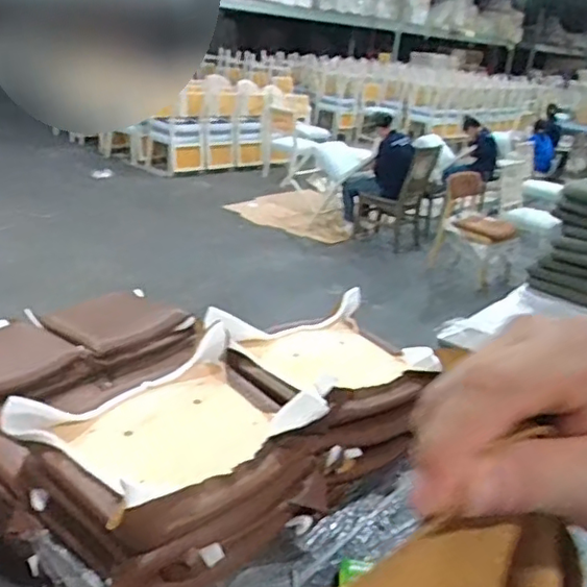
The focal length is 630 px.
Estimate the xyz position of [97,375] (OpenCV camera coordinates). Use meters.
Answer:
(-0.716, 0.301, 2.321)

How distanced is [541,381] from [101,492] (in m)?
1.10

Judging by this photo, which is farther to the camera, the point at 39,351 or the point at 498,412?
the point at 39,351

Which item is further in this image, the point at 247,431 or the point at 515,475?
the point at 247,431

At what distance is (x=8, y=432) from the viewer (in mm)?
1228

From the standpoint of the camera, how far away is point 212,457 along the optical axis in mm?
1237

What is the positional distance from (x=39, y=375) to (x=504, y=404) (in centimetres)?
218.7

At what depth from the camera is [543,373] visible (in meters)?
0.21

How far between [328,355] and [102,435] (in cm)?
63.4

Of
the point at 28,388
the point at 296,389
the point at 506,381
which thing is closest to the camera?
the point at 506,381

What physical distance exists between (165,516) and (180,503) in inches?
1.64

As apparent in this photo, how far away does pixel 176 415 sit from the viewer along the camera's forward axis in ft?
4.41

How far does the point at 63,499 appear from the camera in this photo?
1.21 m

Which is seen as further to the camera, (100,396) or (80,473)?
(100,396)

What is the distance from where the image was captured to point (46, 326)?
8.373 ft

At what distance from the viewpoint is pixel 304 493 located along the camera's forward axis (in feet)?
4.44

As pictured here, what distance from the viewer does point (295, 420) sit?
1.27 metres

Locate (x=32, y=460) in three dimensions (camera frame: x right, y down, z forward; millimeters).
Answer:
(-508, 326, 1244)

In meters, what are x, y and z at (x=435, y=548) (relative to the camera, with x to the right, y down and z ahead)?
(0.049, 0.088, 0.217)

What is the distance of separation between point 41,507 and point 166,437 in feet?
0.94

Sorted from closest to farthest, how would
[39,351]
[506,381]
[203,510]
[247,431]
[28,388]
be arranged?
[506,381], [203,510], [247,431], [28,388], [39,351]

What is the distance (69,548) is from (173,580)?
0.823 ft

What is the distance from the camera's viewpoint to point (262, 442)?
1245mm
